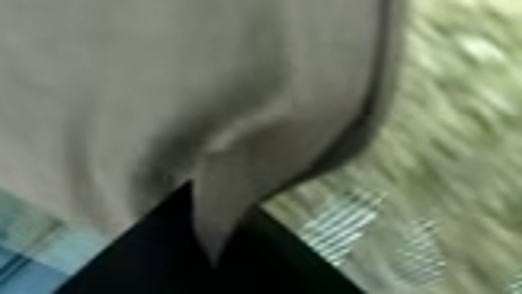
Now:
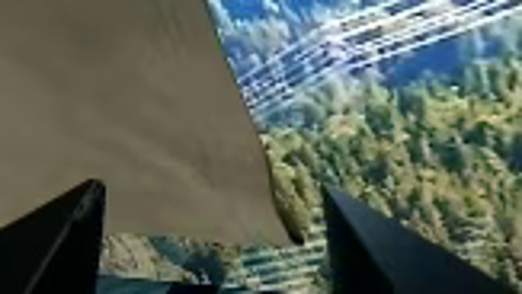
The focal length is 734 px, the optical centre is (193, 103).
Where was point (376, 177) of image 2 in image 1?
out of view
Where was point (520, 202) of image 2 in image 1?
out of view
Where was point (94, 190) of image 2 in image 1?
on the gripper
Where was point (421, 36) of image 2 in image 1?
out of view
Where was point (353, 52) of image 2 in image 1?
out of view
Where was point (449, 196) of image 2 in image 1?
out of view
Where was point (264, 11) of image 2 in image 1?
out of view
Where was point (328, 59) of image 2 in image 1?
out of view
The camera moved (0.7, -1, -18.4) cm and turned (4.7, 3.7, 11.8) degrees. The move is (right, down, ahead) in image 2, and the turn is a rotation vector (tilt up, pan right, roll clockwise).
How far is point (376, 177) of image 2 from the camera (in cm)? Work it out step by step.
Same point in image 1: out of view, so can't triangulate
Depth by eye ≈ 30.6 cm
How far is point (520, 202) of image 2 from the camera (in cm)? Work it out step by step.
Same point in image 1: out of view, so can't triangulate
Depth by eye ≈ 28.7 cm
